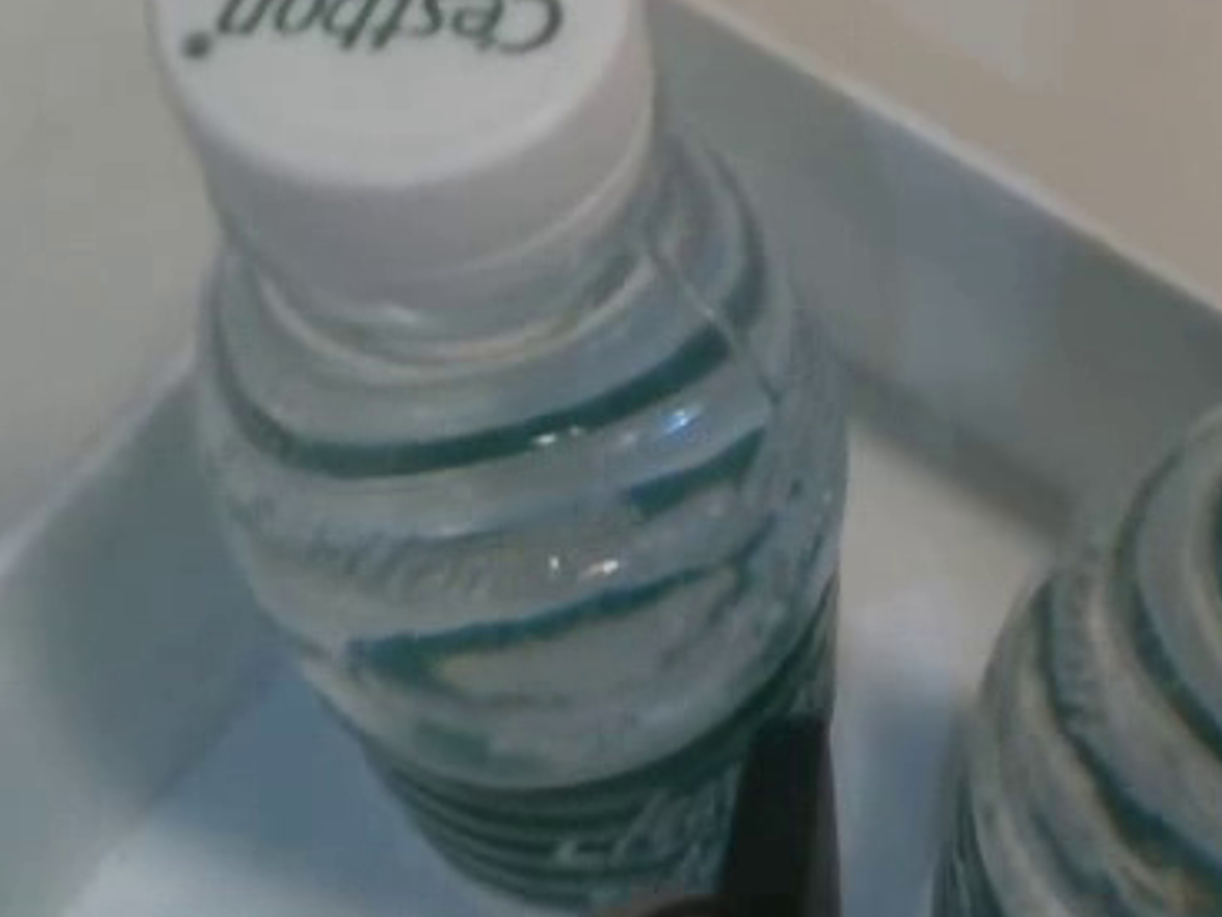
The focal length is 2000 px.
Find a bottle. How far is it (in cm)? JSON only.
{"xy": [523, 423], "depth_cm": 16.7}
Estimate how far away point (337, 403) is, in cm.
16.6
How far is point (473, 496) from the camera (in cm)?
17.5
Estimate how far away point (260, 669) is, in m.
0.31
